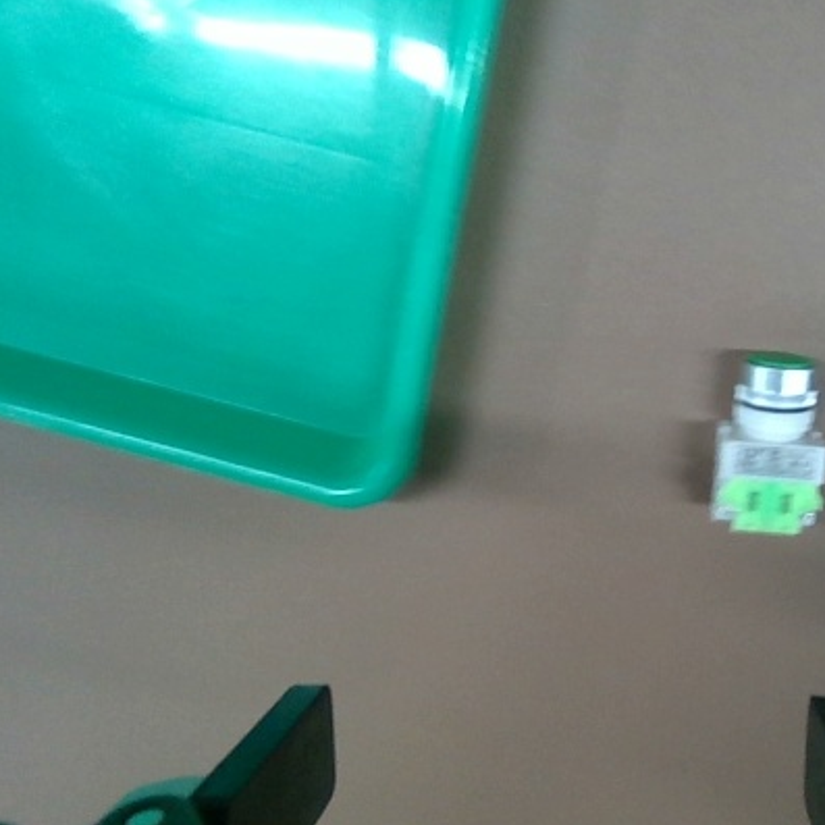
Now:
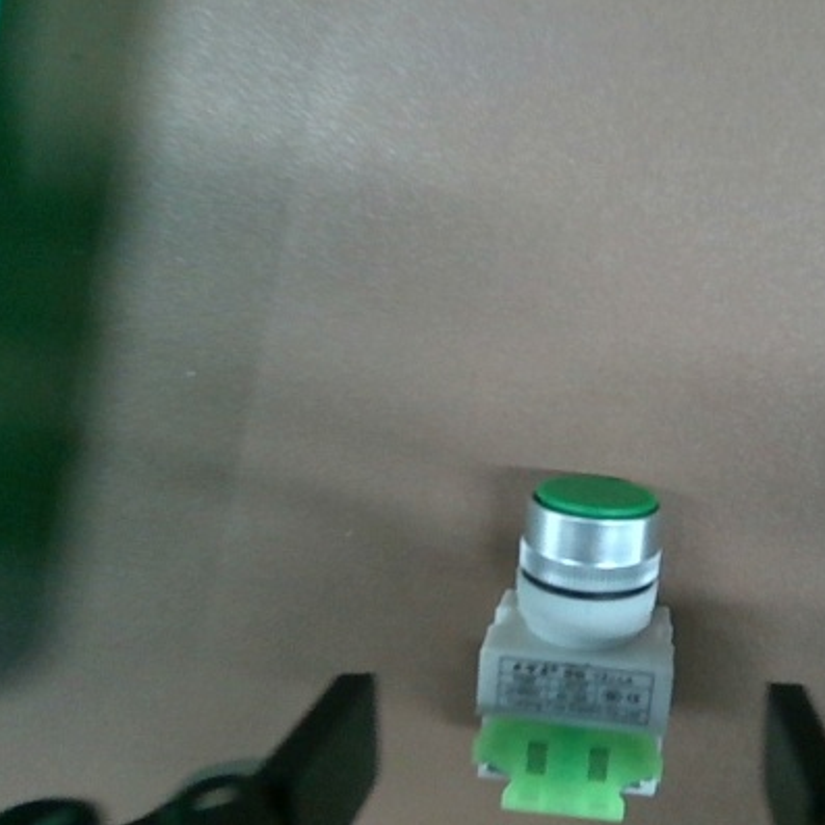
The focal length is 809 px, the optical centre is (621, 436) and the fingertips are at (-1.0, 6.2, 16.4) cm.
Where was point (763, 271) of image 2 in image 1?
out of view
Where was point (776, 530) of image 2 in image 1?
out of view
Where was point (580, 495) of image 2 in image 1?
[771, 359]
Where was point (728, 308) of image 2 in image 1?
out of view
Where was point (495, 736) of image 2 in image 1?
[730, 489]
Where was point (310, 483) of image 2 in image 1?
[611, 358]
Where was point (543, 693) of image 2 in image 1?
[758, 464]
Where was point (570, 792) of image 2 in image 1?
[770, 520]
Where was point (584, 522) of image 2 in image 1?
[777, 371]
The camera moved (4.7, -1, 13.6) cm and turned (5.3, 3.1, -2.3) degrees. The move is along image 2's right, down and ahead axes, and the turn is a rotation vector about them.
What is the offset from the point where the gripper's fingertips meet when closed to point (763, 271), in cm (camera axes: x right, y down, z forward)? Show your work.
Same point in image 1: out of view, so can't triangulate
Estimated depth ≈ 16.2 cm
Right of the camera = (x - centre x) · depth / focal length = (763 - 621) · 16.2 / 809 = 2.8 cm
Down from the camera = (y - centre y) · depth / focal length = (271 - 436) · 16.2 / 809 = -3.3 cm
Offset = (right, down, depth) - fingertips = (2.8, -3.3, 16.2) - (-1.0, 6.2, 16.4) = (3.8, -9.5, -0.2) cm
If I closed now, would that point be between the fingertips? no
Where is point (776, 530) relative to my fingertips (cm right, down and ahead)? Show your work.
Same point in image 1: out of view, so can't triangulate
Estimated depth ≈ 17.3 cm
Right of the camera = (x - centre x) · depth / focal length = (776 - 621) · 17.3 / 809 = 3.3 cm
Down from the camera = (y - centre y) · depth / focal length = (530 - 436) · 17.3 / 809 = 2.0 cm
Offset = (right, down, depth) - fingertips = (3.3, 2.0, 17.3) - (-1.0, 6.2, 16.4) = (4.3, -4.2, 0.9) cm
If I closed now, would that point be between the fingertips? no
